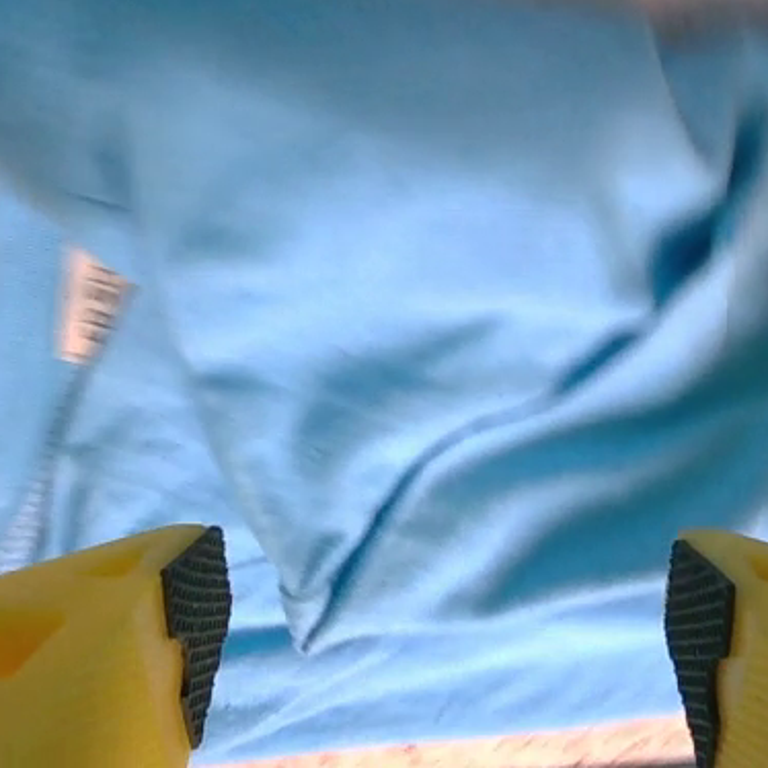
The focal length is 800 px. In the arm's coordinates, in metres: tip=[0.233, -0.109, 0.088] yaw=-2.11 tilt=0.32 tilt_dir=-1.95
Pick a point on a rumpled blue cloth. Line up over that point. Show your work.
Rumpled blue cloth: at (391, 253)
Where the gripper would land: (345, 340)
Gap right in the picture ≈ 0.008 m
Gap up in the picture ≈ 0.019 m
Picture right, in the arm's axes = (cos(yaw), sin(yaw)) = (cos(-2.11), sin(-2.11)) = (-0.513, -0.858)
Picture up, in the arm's axes = (-sin(yaw), cos(yaw)) = (0.858, -0.513)
Move = gap right × picture right + gap up × picture up = 0.008 × (-0.513, -0.858) + 0.019 × (0.858, -0.513) = (0.012, -0.017) m
New position = tip + move = (0.233, -0.109) + (0.012, -0.017) = (0.245, -0.126) m
Length of the move = √(0.012² + (-0.017)²) = 0.021 m
Lined up before the move (within 0.02 m)? 0.021 ≥ 0.02, so no
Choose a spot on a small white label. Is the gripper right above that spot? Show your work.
Small white label: at (93, 306)
Where the gripper would land: (345, 340)
Gap right in the picture ≈ -0.044 m
Gap up in the picture ≈ 0.002 m
Picture right, in the arm's axes = (cos(yaw), sin(yaw)) = (cos(-2.11), sin(-2.11)) = (-0.513, -0.858)
Picture up, in the arm's axes = (-sin(yaw), cos(yaw)) = (0.858, -0.513)
Move = gap right × picture right + gap up × picture up = -0.044 × (-0.513, -0.858) + 0.002 × (0.858, -0.513) = (0.024, 0.037) m
New position = tip + move = (0.233, -0.109) + (0.024, 0.037) = (0.257, -0.072) m
Length of the move = √(0.024² + 0.037²) = 0.044 m
Lined up (within 0.02 m)? 0.044 ≥ 0.02, so no
